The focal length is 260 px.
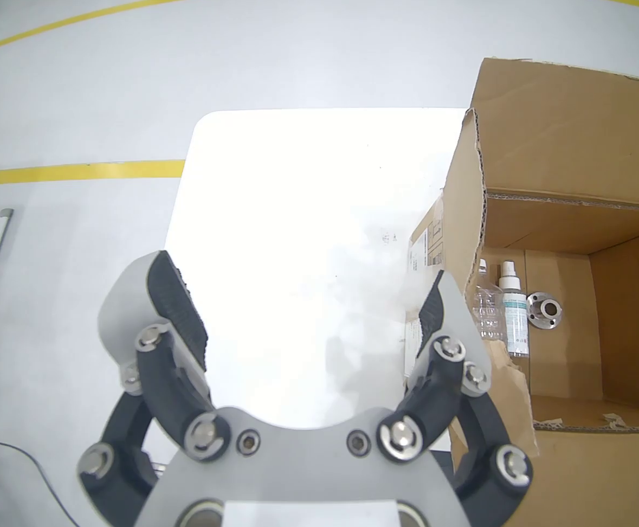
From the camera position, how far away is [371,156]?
49.0 centimetres

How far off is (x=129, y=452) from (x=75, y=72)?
2472 millimetres

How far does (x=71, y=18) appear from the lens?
5.382ft

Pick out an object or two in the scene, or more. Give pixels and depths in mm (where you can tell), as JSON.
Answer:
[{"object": "spray bottle", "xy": [513, 310], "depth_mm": 371}, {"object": "box", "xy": [554, 145], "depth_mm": 253}, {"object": "clear bottle", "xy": [486, 313]}, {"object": "flange", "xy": [546, 311], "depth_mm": 392}]

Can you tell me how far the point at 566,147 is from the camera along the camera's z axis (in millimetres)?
252

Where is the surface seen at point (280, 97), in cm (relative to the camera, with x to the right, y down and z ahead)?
(-20.1, -85.8, 130.3)

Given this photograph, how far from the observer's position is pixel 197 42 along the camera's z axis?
4.750 feet

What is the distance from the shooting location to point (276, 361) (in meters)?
0.41

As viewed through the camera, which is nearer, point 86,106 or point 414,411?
point 414,411

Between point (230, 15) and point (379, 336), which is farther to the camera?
point (230, 15)

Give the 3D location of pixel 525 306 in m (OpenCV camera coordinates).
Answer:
(0.299, 0.062, 0.377)

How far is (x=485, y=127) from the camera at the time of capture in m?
0.25

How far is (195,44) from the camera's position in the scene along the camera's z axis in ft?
4.74

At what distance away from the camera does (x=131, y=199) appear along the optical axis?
47.11 inches

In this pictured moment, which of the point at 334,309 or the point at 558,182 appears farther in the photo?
the point at 334,309

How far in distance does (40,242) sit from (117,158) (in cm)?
57.5

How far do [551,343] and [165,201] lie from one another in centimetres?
140.9

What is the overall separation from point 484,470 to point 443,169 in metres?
0.50
